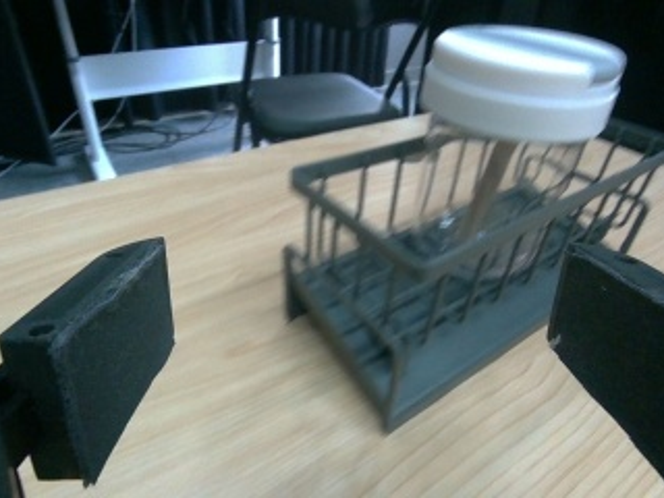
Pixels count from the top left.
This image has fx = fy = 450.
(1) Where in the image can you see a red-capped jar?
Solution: red-capped jar not found
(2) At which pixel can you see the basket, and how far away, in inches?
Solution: (x=368, y=312), 9in
